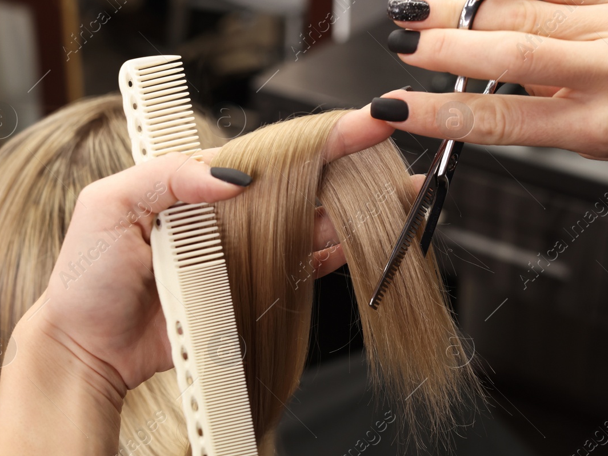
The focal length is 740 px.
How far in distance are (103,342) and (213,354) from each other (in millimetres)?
119

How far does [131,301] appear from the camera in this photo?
2.19ft

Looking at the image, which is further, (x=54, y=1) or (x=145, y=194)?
(x=54, y=1)

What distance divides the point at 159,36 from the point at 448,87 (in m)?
2.29

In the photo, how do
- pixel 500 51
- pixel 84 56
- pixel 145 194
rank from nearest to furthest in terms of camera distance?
pixel 500 51 → pixel 145 194 → pixel 84 56

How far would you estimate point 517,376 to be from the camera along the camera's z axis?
6.68 ft

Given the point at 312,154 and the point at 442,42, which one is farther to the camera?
the point at 312,154

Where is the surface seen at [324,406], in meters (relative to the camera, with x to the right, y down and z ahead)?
(0.04, 0.33, 1.34)

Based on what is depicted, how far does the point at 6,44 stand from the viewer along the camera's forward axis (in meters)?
2.74

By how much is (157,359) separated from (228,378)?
0.12 m

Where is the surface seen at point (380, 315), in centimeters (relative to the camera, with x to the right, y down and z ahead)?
(7, 8, 67)

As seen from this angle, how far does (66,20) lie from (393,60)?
138cm

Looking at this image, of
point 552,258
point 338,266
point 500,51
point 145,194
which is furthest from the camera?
point 552,258

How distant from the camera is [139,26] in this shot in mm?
3456

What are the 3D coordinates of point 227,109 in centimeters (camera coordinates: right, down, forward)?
(-30, -47, 291)

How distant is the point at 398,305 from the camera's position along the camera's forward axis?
67cm

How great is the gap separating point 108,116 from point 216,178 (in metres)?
0.36

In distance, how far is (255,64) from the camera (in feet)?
10.2

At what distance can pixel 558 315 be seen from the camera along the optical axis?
6.25 feet

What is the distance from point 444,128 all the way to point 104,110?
1.67ft

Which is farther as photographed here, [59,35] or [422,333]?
[59,35]

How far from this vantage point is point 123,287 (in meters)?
0.66

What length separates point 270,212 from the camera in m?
0.64
